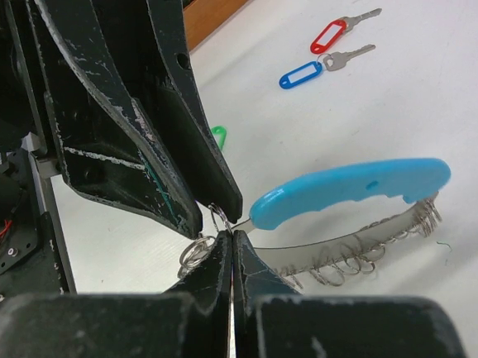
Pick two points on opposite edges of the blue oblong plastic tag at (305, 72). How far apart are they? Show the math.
Physical span ≈ 4.9 cm
Edge pixels: (279, 84), (322, 65)
Apparent span = √((322 - 279)² + (84 - 65)²) = 47 px
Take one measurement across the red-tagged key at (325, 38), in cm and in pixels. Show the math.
Physical span ≈ 5.0 cm
Edge pixels: (312, 52), (344, 20)
Apparent span = √((344 - 312)² + (52 - 20)²) = 45 px
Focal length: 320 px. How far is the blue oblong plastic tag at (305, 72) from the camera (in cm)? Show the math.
Depth = focal length · physical span / apparent span = 320 · 4.9 / 47 = 33.4 cm
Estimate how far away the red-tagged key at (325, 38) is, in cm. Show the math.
Depth = focal length · physical span / apparent span = 320 · 5.0 / 45 = 35.6 cm
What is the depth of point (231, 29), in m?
0.432
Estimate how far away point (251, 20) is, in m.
0.425
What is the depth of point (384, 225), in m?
0.245
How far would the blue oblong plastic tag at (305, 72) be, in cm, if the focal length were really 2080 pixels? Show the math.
Depth = focal length · physical span / apparent span = 2080 · 4.9 / 47 = 216.9 cm
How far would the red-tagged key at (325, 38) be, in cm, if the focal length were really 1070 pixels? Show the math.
Depth = focal length · physical span / apparent span = 1070 · 5.0 / 45 = 118.9 cm
